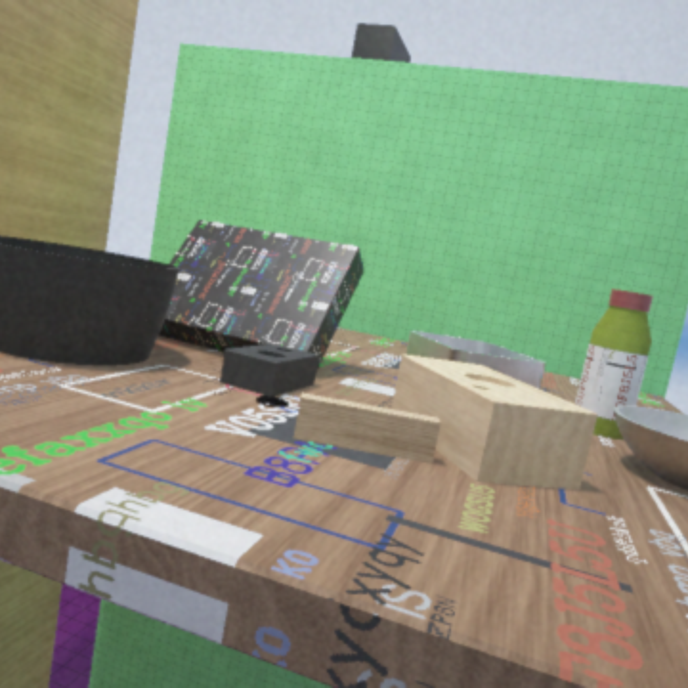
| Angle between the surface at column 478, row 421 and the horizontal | 90 deg |
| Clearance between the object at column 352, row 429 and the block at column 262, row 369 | 7.6 centimetres |
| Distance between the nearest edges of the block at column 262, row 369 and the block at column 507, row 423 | 7.0 centimetres |
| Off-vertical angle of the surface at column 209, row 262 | 39 deg |
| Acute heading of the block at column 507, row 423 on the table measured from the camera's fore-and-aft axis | 19 deg |
